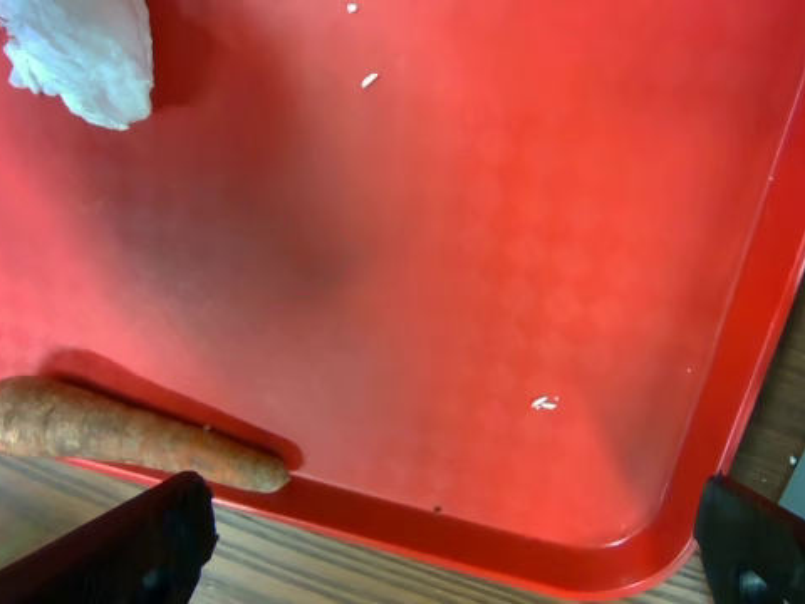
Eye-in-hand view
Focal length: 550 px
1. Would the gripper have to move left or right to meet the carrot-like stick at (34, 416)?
left
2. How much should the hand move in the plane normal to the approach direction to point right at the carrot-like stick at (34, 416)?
left 0.183 metres, down 0.072 metres
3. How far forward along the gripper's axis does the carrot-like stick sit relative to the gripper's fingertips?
0.119 metres
